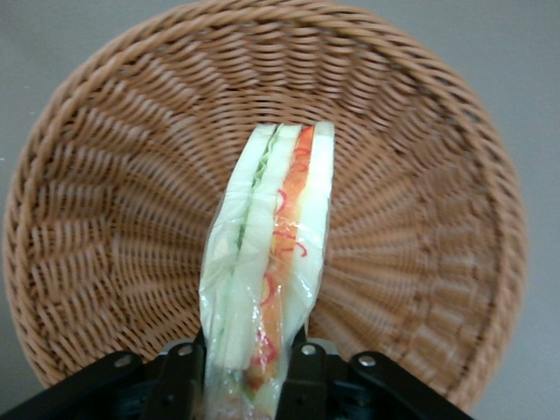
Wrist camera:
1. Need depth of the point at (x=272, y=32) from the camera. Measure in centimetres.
about 18.4 centimetres
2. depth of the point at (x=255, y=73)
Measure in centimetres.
about 21.0 centimetres
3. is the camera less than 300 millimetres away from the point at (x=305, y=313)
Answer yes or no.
yes
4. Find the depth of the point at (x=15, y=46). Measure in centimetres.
about 22.9 centimetres
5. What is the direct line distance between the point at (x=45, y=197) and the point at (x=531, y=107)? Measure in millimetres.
about 324 millimetres
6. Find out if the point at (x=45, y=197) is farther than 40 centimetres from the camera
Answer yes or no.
no
